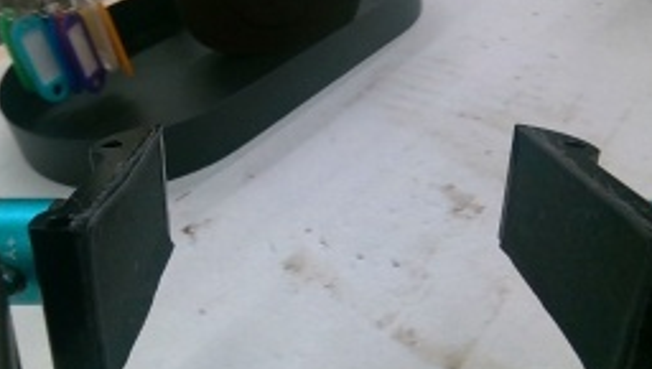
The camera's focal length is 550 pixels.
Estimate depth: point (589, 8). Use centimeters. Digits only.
36.1
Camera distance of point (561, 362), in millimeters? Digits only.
181
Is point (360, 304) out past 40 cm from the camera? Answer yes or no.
no
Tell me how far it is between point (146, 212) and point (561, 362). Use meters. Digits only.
0.146
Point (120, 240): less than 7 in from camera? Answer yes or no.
yes
